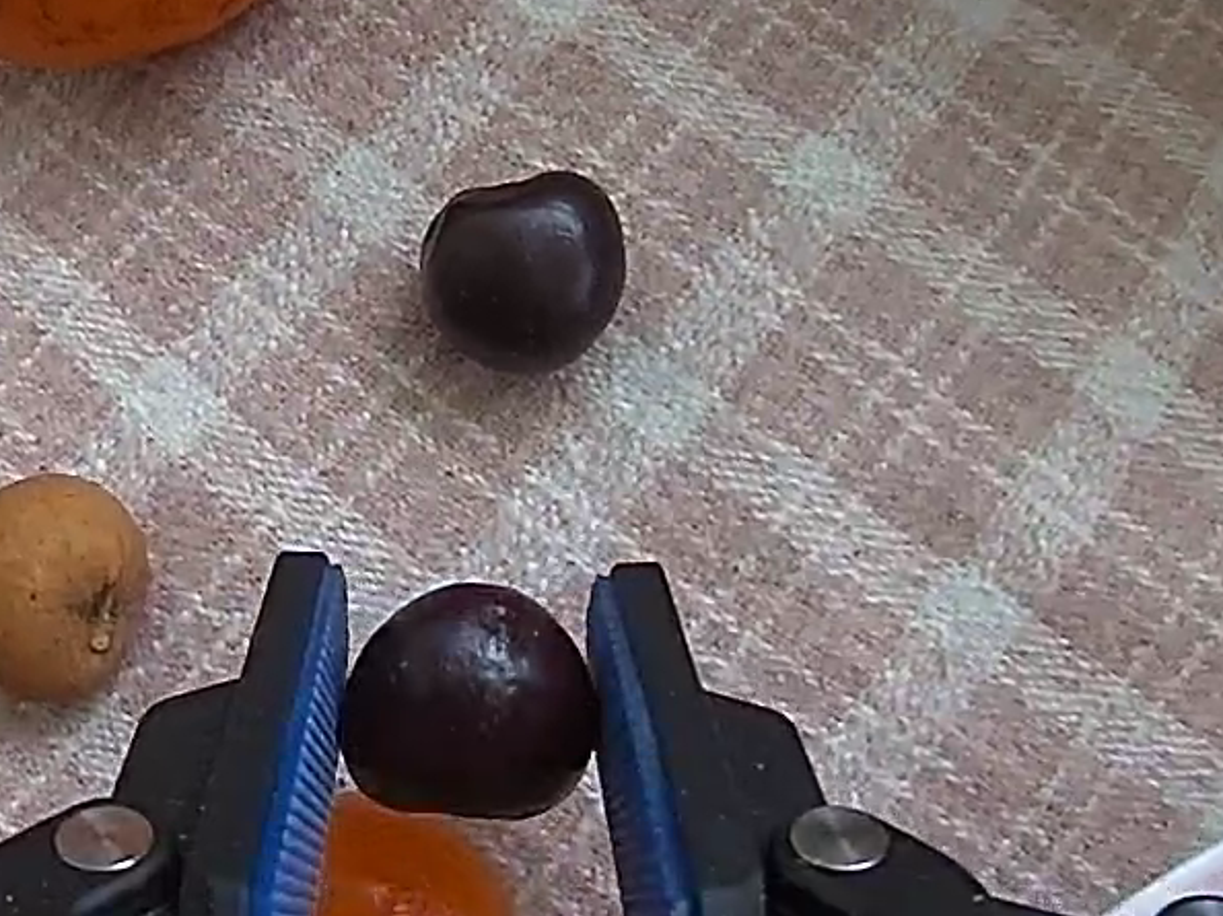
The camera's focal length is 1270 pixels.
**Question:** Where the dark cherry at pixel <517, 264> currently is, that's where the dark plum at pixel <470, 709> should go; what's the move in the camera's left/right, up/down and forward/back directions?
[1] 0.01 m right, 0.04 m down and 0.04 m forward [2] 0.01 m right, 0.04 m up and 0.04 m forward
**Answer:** 2

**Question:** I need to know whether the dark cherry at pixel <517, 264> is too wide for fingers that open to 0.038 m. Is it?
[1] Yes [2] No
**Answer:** 2

